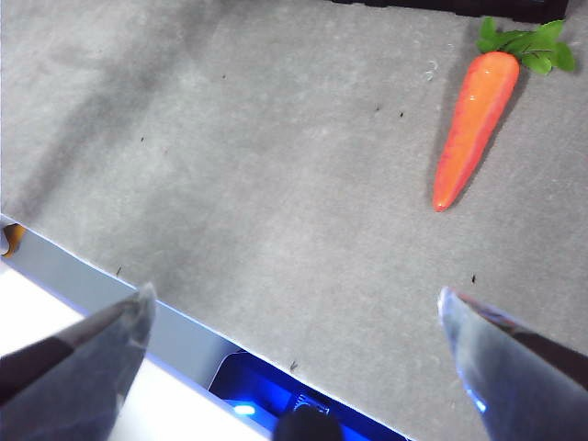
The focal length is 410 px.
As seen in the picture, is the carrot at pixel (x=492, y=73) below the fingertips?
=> no
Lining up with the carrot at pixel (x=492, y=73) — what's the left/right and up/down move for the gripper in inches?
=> right: 6.1in and up: 2.4in
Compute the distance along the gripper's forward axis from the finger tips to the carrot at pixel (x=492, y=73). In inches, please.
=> 9.4in
